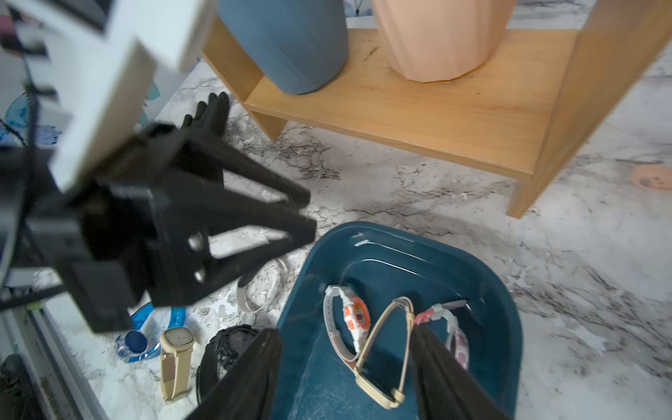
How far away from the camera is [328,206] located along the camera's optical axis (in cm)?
30.9

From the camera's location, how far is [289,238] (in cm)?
13.0

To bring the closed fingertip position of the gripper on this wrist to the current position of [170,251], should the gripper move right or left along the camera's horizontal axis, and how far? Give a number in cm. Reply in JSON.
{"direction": "left", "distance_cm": 6.9}

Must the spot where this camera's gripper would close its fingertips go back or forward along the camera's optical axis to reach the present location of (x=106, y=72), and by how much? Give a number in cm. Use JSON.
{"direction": "back", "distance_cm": 1.9}

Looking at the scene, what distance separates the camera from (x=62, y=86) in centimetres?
8.2

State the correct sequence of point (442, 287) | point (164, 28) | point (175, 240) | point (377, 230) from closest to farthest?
point (164, 28) → point (175, 240) → point (377, 230) → point (442, 287)

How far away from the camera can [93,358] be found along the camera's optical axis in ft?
1.105

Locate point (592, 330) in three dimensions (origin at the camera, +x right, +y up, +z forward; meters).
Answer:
(0.200, -0.090, 0.184)

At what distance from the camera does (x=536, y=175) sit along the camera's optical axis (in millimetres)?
174

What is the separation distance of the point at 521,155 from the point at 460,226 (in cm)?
8.6

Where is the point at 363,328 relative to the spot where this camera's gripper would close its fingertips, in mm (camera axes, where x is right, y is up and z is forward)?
(24, -51, 119)

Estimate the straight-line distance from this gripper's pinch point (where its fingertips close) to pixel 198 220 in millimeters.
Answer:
74

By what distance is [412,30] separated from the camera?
0.619 ft

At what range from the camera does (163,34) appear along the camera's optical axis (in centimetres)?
7.5

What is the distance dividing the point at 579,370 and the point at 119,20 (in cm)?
31.9

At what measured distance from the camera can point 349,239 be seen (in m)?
0.227

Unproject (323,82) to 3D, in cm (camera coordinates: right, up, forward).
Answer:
(-1.6, 13.9, 28.0)

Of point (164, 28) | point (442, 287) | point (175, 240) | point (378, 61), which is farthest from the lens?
point (378, 61)

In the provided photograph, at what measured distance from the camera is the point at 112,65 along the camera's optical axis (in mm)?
76

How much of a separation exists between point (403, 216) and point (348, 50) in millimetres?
202

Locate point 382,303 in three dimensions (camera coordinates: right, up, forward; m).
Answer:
(0.045, -0.089, 0.237)

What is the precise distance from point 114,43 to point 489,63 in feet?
0.895

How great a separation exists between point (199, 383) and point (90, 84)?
274 millimetres

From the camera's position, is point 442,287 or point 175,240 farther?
point 442,287

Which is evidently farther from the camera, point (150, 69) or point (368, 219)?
point (368, 219)

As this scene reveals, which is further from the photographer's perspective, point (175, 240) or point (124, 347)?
point (124, 347)

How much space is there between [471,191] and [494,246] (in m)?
0.059
